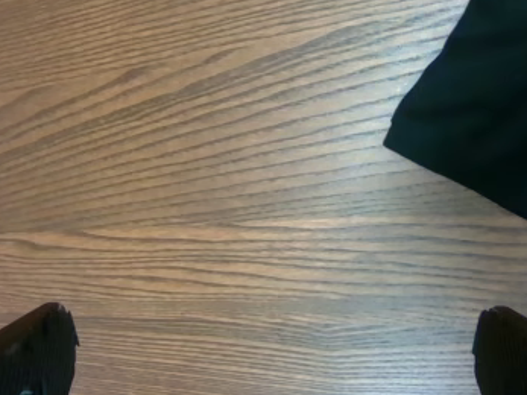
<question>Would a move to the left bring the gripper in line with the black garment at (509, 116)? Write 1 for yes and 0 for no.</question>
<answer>0</answer>
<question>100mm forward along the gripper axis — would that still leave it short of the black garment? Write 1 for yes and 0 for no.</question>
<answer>1</answer>
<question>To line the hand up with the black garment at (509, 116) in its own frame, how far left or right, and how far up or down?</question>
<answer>right 127mm / down 22mm</answer>
